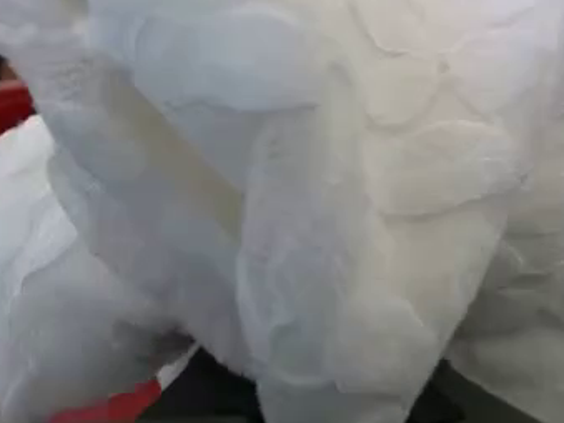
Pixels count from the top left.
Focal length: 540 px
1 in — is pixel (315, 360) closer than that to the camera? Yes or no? no
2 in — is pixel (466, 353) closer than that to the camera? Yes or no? no
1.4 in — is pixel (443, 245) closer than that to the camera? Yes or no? no
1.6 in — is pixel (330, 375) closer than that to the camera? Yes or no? no
